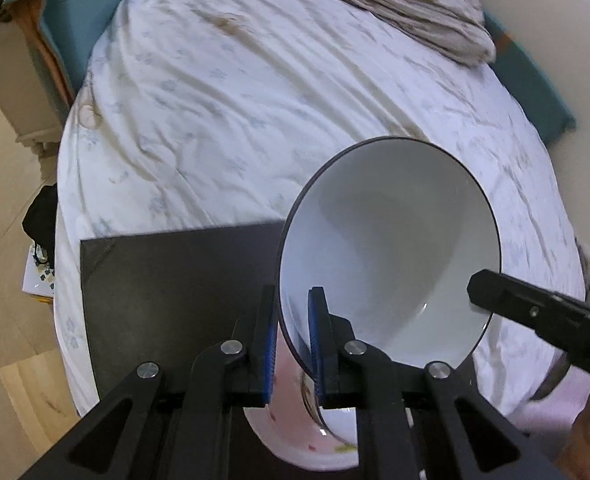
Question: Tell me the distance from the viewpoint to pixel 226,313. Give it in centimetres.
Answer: 26.5 centimetres.

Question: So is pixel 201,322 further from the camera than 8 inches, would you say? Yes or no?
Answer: Yes.

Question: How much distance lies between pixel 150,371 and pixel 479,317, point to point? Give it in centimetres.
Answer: 14.1 centimetres.

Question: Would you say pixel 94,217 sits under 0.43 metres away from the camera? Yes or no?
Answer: Yes.

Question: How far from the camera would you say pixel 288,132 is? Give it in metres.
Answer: 0.362 metres.

